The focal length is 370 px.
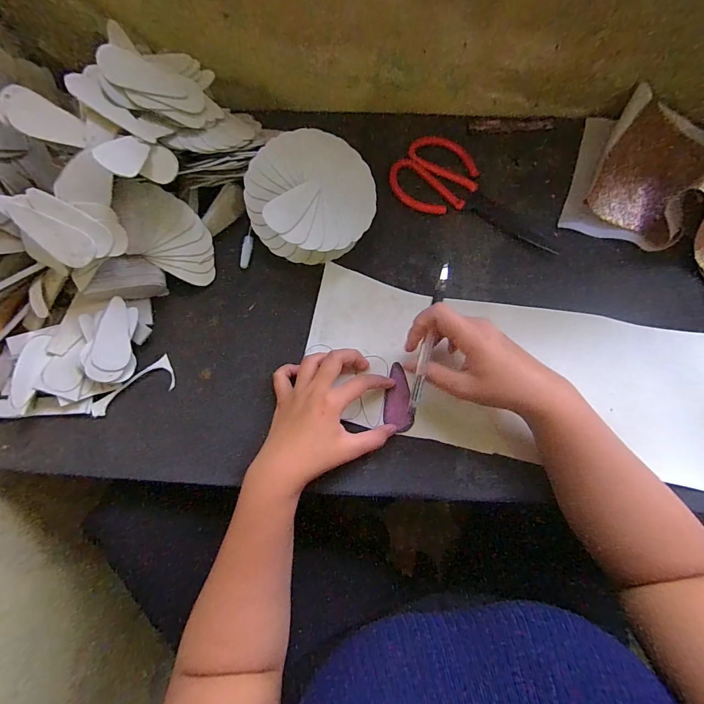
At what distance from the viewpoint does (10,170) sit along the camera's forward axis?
1.123 feet

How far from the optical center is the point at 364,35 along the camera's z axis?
37.5 cm

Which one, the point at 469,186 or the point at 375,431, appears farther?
the point at 469,186

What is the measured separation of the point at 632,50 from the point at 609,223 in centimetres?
17.0

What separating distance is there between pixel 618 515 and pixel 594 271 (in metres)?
0.26

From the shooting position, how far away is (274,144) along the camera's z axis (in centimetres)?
37.5

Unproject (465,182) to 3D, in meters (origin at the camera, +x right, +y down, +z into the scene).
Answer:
(0.132, -0.197, 0.425)

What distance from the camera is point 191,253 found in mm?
392

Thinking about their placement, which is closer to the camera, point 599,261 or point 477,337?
point 477,337

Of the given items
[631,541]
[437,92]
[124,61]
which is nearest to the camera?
[631,541]

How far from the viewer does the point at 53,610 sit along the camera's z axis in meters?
0.47

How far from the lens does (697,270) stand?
15.51 inches

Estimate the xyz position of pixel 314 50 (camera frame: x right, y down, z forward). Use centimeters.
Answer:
(-4.0, -32.3, 39.1)

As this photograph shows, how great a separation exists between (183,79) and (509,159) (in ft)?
1.20

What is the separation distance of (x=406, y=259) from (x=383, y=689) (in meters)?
0.39

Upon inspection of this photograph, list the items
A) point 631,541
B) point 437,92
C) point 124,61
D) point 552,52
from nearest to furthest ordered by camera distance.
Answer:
point 631,541, point 124,61, point 552,52, point 437,92

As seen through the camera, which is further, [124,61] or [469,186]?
[469,186]

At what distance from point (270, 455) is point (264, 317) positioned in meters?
0.15

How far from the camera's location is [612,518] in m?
0.29

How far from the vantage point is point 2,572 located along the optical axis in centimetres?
39.5

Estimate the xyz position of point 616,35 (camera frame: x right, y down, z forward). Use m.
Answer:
(0.263, -0.315, 0.363)

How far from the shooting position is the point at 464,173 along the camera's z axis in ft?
1.40

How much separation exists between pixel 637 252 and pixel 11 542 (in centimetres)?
76.3
